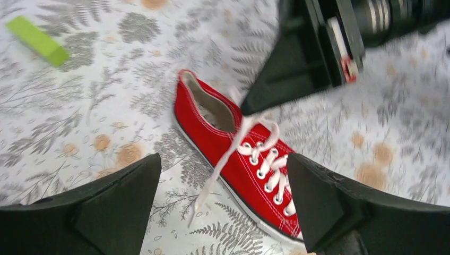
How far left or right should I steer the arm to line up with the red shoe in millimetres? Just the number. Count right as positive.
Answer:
22
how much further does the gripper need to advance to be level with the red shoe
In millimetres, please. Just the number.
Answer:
50
